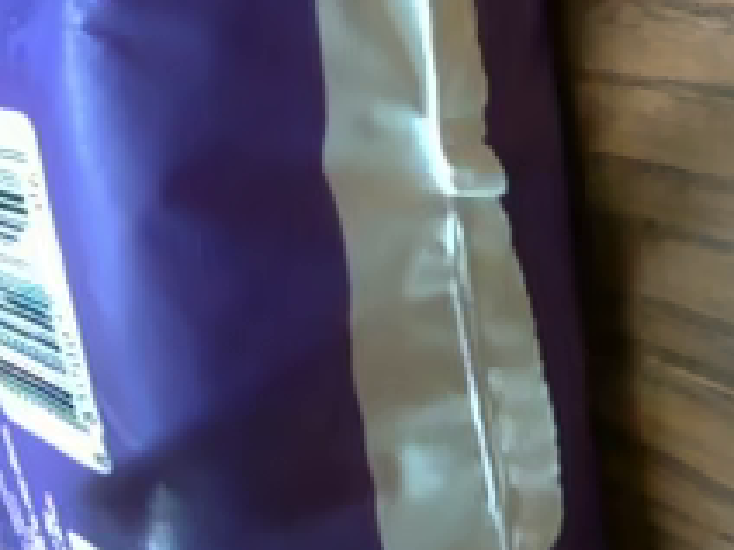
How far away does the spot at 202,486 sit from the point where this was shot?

9.5 centimetres

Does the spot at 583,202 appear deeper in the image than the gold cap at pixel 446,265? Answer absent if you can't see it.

absent

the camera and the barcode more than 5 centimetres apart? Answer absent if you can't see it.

yep

